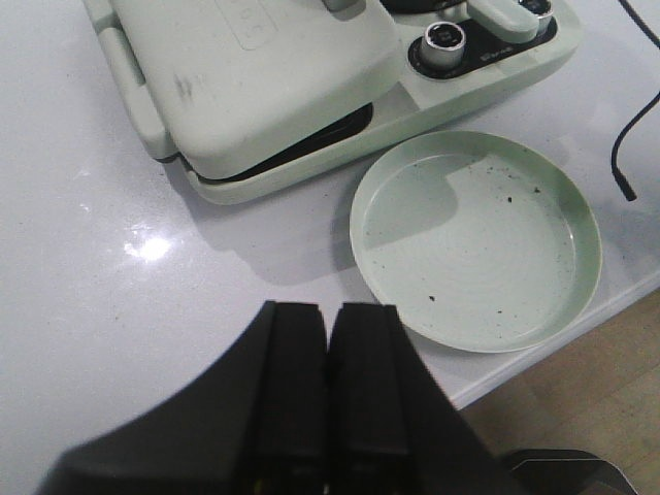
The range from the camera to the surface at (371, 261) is 15.2 inches.
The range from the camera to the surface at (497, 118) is 18.0 inches.
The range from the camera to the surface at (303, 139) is 14.5 inches.
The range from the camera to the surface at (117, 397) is 13.6 inches.
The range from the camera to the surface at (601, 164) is 17.2 inches.
